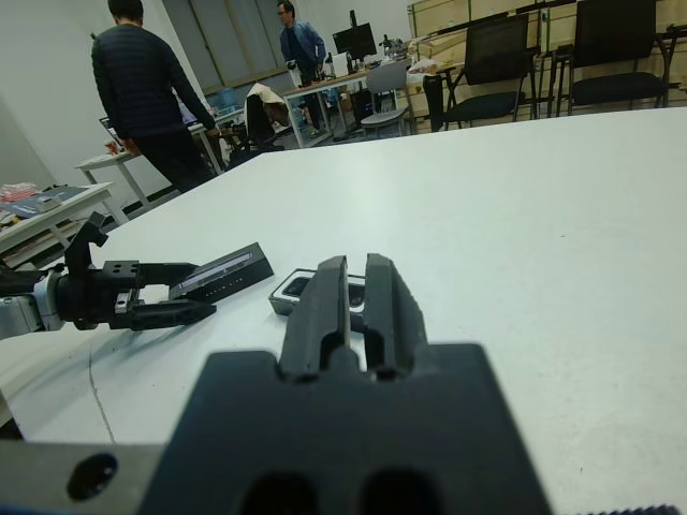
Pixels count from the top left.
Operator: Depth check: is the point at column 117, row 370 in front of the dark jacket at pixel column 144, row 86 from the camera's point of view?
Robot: Yes
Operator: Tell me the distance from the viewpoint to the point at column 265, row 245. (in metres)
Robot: About 0.457 m
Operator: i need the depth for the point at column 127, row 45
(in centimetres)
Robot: About 145.8 cm
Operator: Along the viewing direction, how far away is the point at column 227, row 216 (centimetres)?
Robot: About 60.8 cm
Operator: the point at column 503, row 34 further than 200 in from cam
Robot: No
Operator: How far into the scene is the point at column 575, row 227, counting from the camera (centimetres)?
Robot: About 30.9 cm
